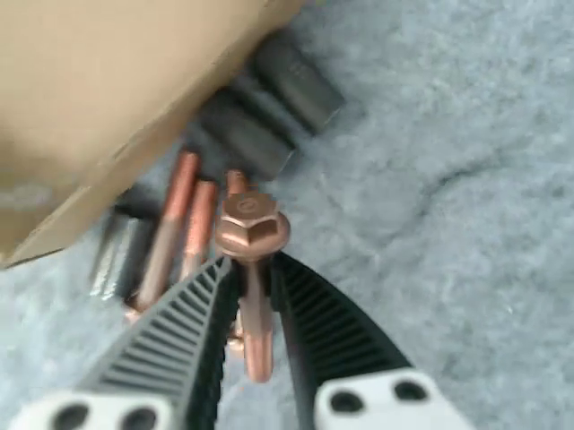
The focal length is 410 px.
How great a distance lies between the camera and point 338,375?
82 mm

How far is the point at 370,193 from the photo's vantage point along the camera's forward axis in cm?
16.1

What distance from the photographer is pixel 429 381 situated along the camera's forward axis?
7.7 cm

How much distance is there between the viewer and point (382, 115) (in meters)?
0.152

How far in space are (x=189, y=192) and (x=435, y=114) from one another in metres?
0.096

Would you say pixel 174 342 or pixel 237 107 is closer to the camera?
pixel 174 342

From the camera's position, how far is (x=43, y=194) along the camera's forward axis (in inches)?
6.42

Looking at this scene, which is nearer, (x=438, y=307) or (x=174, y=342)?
(x=174, y=342)

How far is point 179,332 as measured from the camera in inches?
3.63

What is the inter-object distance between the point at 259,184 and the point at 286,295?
0.062m

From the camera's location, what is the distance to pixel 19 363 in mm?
180

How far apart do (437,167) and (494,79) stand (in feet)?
0.117

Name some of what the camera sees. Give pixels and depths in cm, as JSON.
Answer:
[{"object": "bolt", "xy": [254, 226], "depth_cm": 10.6}]

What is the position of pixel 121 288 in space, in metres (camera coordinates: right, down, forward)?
(-0.059, 0.028, 0.154)

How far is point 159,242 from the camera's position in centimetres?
15.4

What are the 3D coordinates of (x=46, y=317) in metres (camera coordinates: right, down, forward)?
(-0.099, 0.044, 0.173)

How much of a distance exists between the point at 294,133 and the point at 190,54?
50 millimetres
